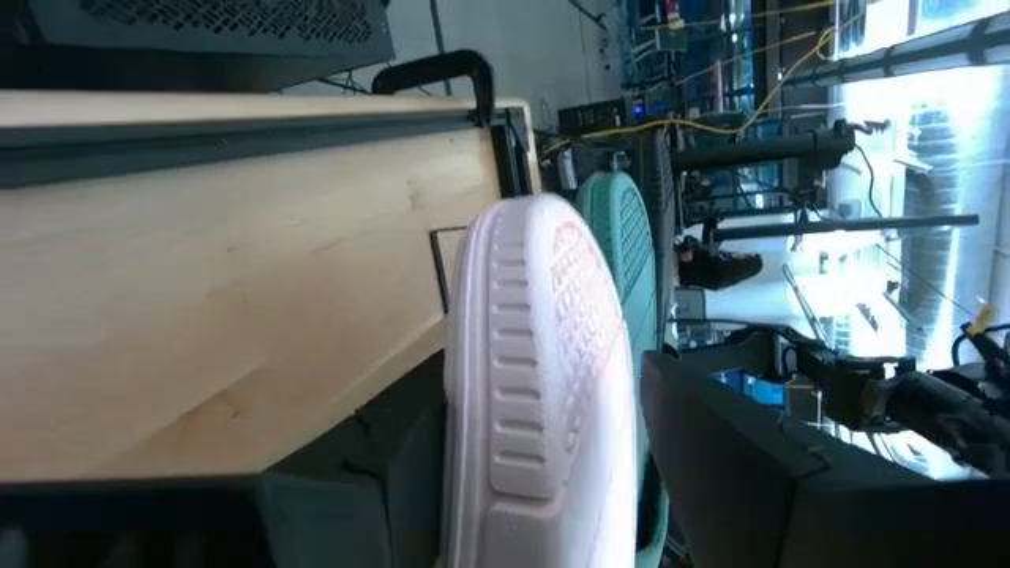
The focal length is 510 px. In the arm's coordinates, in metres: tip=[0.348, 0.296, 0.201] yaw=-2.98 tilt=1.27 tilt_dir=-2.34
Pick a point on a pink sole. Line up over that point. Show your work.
Pink sole: at (537, 379)
Where the gripper would land: (6, 396)
Error right in the image ≈ -0.025 m, after correcting for the viewing angle (in raw pixels, the point is right of the landing spot)
Error up in the image ≈ -0.002 m
Image right, in the arm's axes = (cos(yaw), sin(yaw)) = (cos(-2.98), sin(-2.98)) = (-0.987, -0.161)
Image up, in the arm's axes = (-sin(yaw), cos(yaw)) = (0.161, -0.987)
Move = error right * image right + error up * image up = -0.025 * (-0.987, -0.161) + (-0.002) * (0.161, -0.987) = (0.024, 0.006) m
Target = tip + move = (0.348, 0.296) + (0.024, 0.006) = (0.372, 0.302) m
Distance to move = sqrt(0.024^2 + 0.006^2) = 0.025 m
Lined up to begin with (within 0.02 m)? 0.025 >= 0.02, so no
